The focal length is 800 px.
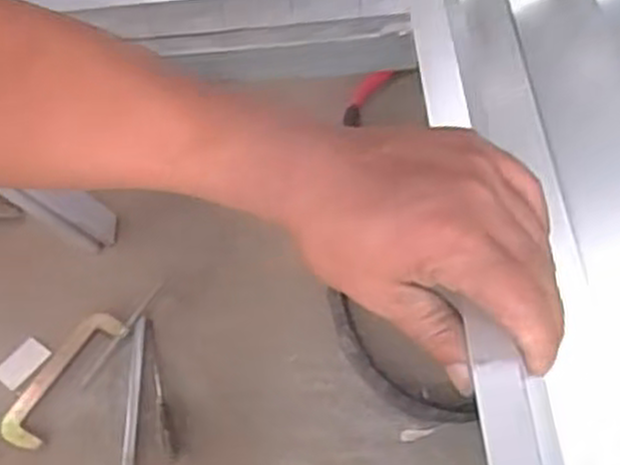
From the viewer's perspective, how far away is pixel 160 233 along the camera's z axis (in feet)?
6.095

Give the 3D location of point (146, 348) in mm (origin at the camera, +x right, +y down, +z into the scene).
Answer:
(-342, 243, 1656)

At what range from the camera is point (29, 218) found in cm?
184.7

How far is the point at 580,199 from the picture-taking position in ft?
3.535

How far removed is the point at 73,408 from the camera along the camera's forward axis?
62.39 inches

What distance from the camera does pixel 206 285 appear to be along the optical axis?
1.760m

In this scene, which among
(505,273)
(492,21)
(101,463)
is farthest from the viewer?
(101,463)

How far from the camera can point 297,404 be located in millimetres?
1596

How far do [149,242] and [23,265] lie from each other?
0.300 metres

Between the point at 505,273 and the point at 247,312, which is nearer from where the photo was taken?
the point at 505,273

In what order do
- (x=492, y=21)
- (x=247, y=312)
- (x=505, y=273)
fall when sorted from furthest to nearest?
(x=247, y=312)
(x=492, y=21)
(x=505, y=273)

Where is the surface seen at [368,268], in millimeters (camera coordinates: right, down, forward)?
(25, 16, 361)

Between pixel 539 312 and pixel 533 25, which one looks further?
pixel 533 25

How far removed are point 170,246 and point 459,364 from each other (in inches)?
59.67

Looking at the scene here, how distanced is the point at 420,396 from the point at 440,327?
1.229 m

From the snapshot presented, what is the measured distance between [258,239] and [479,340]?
4.769 ft

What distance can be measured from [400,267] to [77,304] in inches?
59.10

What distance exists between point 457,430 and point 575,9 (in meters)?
0.816

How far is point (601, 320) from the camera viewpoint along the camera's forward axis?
42.58 inches

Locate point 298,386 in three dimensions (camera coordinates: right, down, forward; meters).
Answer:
(-0.023, 0.309, 1.615)

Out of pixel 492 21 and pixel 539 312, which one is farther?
pixel 492 21

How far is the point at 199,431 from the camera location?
1581 millimetres

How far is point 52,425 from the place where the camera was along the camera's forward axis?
5.129 ft
